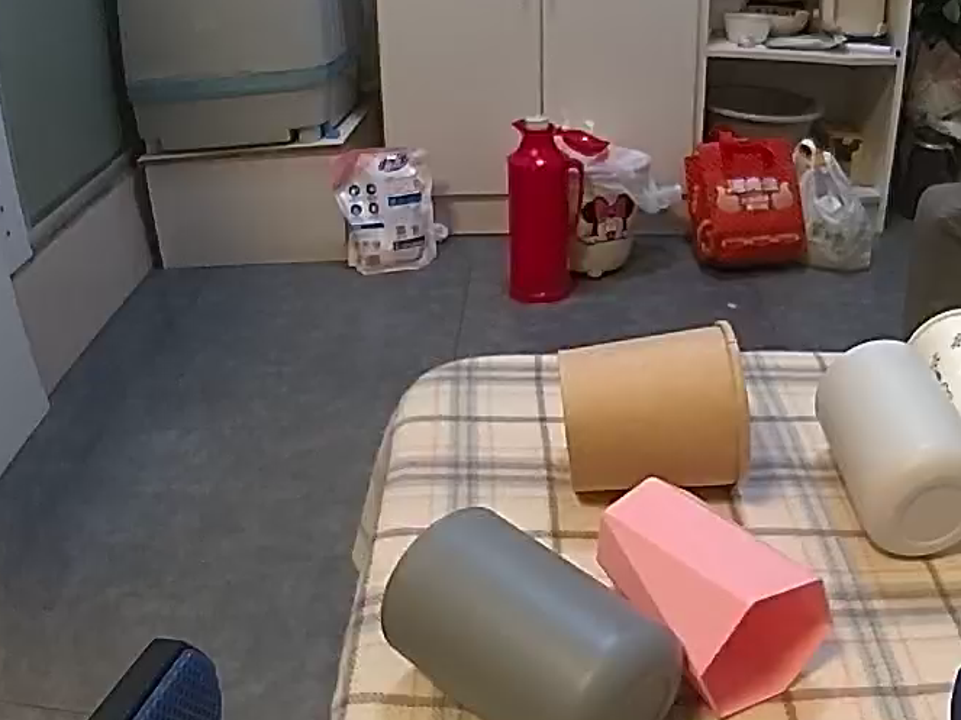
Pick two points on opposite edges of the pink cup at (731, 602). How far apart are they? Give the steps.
Actual size ≈ 10.9 cm
Edges: (639, 484), (794, 682)
Size in the image = √((794 − 639)² + (682 − 484)²) = 251 px
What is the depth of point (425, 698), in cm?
35.0
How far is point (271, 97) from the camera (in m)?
1.751
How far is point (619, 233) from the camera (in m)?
1.806
